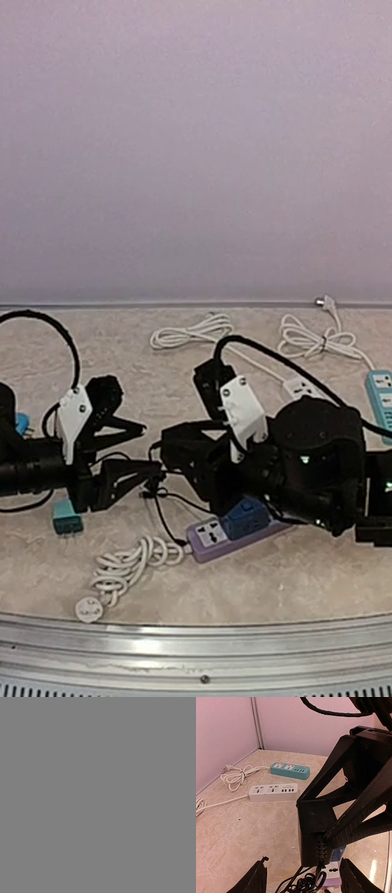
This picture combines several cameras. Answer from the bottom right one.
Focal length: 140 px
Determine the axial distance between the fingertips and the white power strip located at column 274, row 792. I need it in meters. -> 0.34 meters.
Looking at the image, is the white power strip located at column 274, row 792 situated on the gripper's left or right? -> Left.
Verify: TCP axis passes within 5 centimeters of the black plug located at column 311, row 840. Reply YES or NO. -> YES.
